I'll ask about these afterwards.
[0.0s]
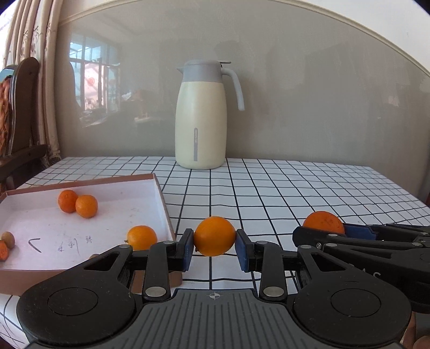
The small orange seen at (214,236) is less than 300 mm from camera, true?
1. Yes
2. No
1
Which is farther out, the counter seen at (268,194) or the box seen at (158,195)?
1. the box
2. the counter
2
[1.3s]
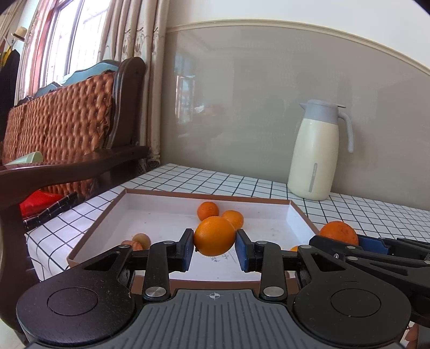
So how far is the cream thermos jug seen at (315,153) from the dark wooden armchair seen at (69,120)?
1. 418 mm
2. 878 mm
2
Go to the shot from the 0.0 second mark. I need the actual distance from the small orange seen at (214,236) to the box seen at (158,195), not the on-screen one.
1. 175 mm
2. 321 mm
1
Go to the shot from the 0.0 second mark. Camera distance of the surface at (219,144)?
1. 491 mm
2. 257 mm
1
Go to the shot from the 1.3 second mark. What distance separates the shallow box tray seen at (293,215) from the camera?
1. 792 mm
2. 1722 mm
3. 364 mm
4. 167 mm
3
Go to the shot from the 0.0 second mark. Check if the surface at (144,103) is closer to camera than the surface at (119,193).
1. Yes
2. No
2
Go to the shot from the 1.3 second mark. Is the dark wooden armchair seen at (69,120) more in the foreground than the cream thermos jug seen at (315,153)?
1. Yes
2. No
2
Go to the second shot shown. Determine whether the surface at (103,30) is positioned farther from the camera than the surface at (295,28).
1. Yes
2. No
1
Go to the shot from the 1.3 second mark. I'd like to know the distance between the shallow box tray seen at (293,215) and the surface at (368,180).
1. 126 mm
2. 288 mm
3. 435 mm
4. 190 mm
3
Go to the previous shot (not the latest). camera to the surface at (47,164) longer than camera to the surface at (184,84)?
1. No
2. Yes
2
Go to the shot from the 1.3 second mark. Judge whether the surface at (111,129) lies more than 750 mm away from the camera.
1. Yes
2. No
2
